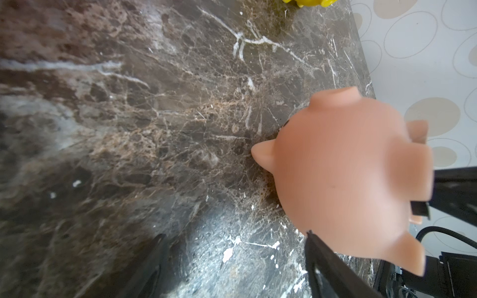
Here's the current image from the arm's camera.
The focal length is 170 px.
the peach-pink piggy bank side relative to gripper (left/right):
right
the peach-pink piggy bank up/down offset (gripper frame) (m; count down as positive):
-0.04
measured depth of the peach-pink piggy bank (m):
0.10
